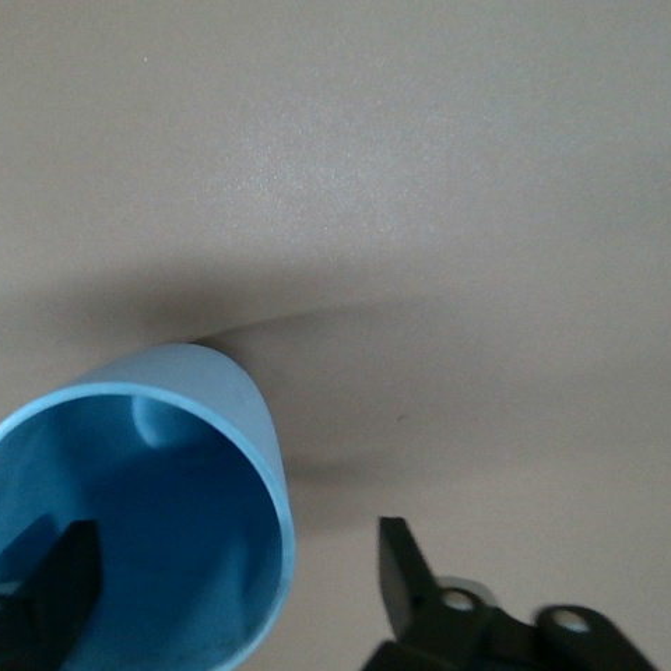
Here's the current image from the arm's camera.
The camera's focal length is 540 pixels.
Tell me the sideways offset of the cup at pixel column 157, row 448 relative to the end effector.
Approximately 3.8 centimeters left.
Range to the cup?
The cup sits about 22.9 centimeters away.
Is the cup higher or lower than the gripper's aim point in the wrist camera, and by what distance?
It's 0.5 centimeters up.
